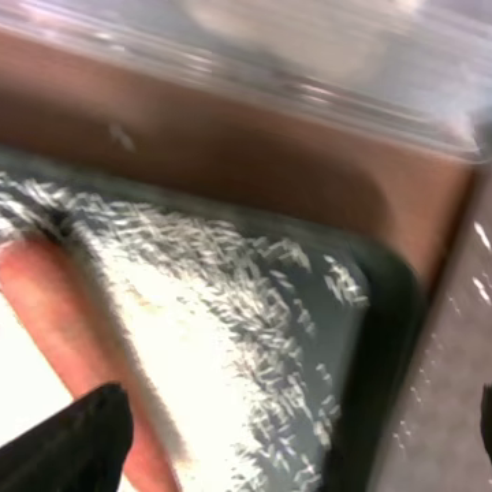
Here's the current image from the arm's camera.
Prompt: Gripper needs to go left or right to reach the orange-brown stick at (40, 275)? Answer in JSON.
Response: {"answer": "left"}

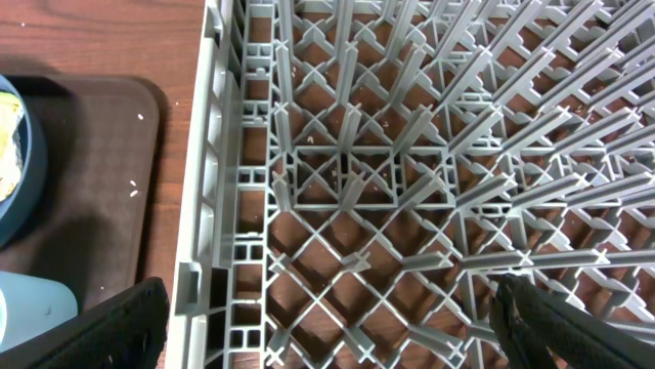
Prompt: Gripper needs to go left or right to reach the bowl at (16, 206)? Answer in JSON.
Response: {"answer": "left"}

